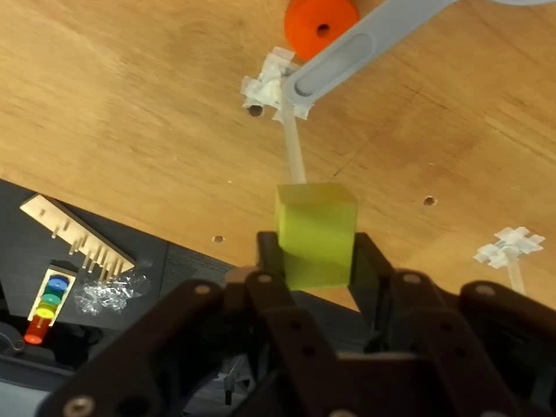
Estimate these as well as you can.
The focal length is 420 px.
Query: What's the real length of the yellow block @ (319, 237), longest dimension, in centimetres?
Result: 4.0 cm
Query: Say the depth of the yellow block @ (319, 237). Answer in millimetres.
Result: 152 mm
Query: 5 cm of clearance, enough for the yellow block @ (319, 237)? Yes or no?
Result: Yes
